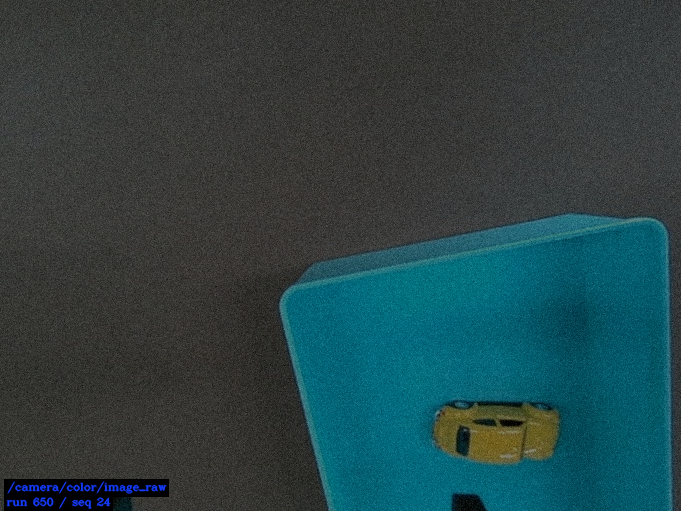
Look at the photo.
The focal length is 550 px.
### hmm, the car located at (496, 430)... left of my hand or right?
The car located at (496, 430)? right.

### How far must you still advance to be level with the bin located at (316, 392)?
About 23 centimeters.

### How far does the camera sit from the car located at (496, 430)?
The depth is 44 centimeters.

